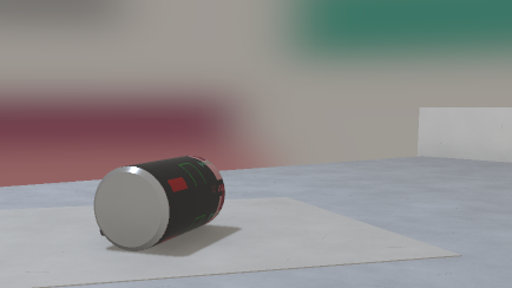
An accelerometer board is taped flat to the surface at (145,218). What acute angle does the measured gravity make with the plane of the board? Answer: 0 deg
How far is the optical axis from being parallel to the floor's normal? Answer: 87 deg
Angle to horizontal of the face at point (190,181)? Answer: 58 deg
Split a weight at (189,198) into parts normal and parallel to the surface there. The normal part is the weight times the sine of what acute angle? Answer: 8 deg
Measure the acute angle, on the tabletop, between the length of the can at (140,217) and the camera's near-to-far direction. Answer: 19 deg
